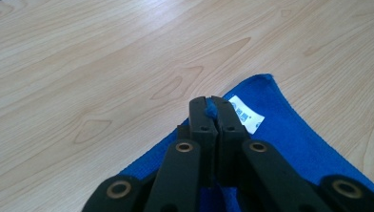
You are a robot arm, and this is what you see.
Of the two, the white label at (246, 114) and the point at (27, 205), the one nearest the camera is the point at (27, 205).
The camera sees the point at (182, 110) at a depth of 18.0 cm.
The distance between the camera and the point at (293, 137) comes out to 17.8 cm.
The z-distance from the camera to the point at (128, 100) is 17.8 cm.
From the lens, the point at (295, 33) is about 24.3 cm away.
The camera is separated from the point at (124, 30) by 21.4 cm.
The estimated depth of the point at (365, 74) from the camera is 22.5 cm.
